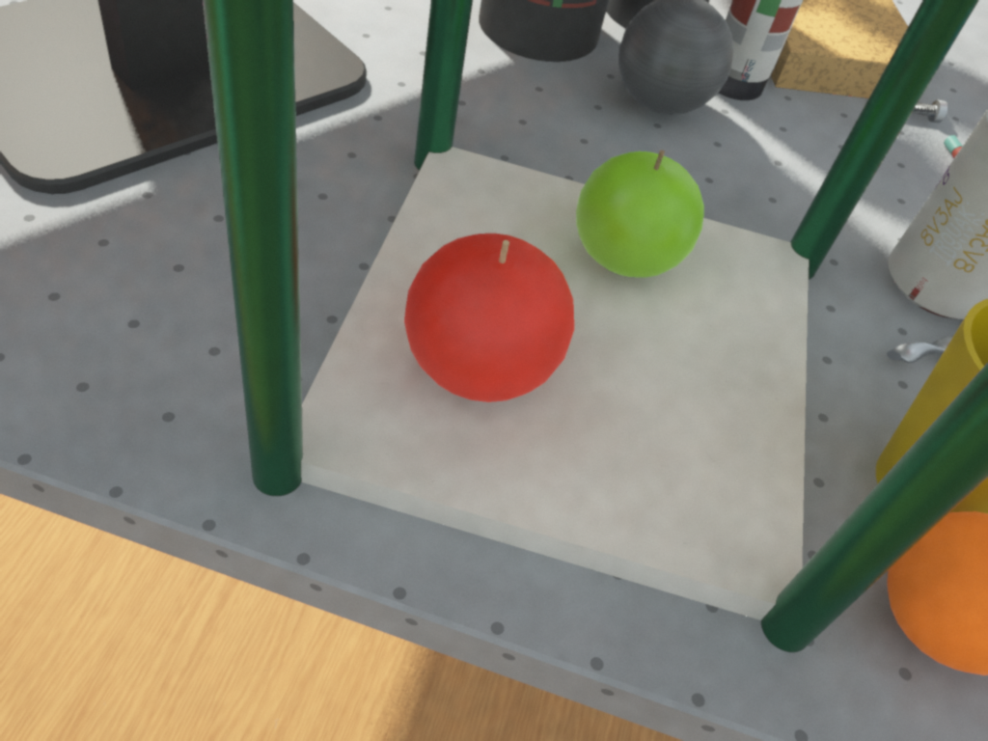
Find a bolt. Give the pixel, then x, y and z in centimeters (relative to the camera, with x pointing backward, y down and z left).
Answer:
(932, 110), at (-63.4, -18.4, -31.1)

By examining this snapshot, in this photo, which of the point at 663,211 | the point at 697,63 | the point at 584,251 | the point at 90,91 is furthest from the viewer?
the point at 697,63

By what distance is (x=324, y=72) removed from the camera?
550 mm

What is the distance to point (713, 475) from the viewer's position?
394 millimetres

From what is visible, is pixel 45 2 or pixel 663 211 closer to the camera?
pixel 663 211

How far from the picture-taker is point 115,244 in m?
0.447

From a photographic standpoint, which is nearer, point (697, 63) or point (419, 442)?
point (419, 442)

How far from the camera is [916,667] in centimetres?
36.7

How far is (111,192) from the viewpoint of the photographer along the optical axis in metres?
0.470

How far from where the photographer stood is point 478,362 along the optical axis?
35.6cm

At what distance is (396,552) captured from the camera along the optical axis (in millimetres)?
364

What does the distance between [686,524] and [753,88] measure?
0.366 meters

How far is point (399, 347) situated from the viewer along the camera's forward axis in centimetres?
41.3

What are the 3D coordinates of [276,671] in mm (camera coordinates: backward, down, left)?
(-1044, 351, 254)

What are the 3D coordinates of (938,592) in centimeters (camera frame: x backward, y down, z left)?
(-34.0, 8.5, -16.9)

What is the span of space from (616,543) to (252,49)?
236 millimetres

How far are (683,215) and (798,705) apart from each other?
0.726ft

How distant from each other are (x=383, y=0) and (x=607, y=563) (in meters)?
0.451
